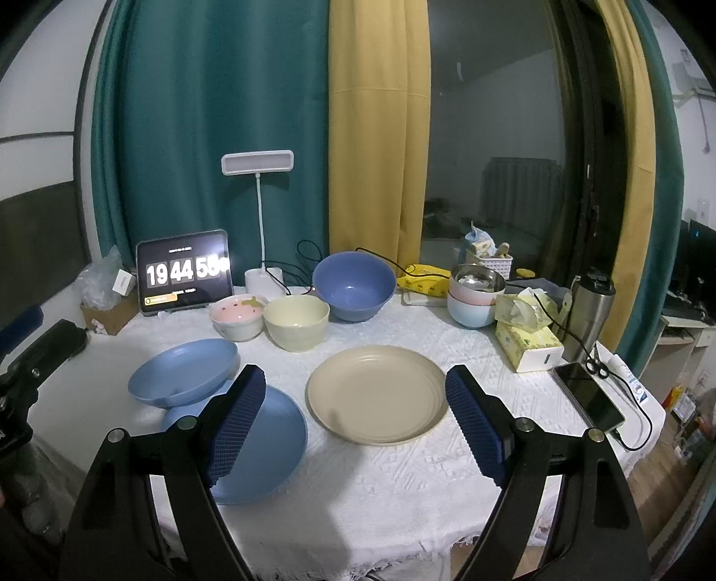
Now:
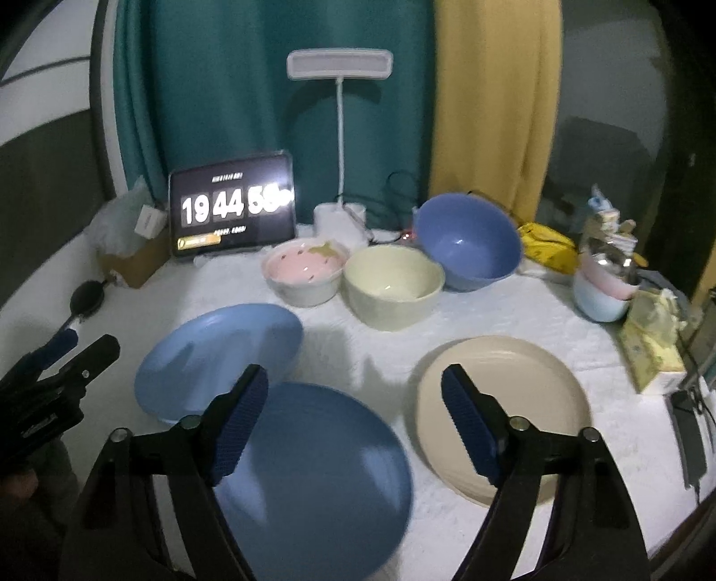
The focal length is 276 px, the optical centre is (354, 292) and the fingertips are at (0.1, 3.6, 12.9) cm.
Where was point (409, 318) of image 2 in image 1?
[309, 341]
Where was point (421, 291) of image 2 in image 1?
[315, 321]
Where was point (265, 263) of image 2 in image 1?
[211, 313]
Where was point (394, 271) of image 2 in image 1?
[298, 311]
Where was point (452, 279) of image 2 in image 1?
[342, 314]
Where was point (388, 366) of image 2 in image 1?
[297, 372]
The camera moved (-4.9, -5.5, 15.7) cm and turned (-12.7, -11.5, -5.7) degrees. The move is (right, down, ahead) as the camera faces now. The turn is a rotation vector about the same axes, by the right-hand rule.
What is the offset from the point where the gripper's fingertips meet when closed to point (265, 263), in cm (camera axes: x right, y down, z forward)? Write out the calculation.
Match in image 1: (211, 313)
Lens distortion: too large to triangulate
Depth ≈ 35.4 cm
Right of the camera ≈ -11.9 cm
Down from the camera ≈ -3.9 cm
Offset = (right, down, depth) − fingertips = (-11.9, -3.9, 35.4) − (0.1, 3.6, 12.9) = (-12.0, -7.5, 22.5) cm
Between the fingers? no
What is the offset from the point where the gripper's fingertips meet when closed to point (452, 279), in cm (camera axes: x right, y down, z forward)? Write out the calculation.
Match in image 1: (342, 314)
Lens distortion: too large to triangulate
Depth ≈ 34.9 cm
Right of the camera ≈ 12.9 cm
Down from the camera ≈ -1.6 cm
Offset = (right, down, depth) − fingertips = (12.9, -1.6, 34.9) − (0.1, 3.6, 12.9) = (12.8, -5.2, 22.0) cm
Between the fingers? no
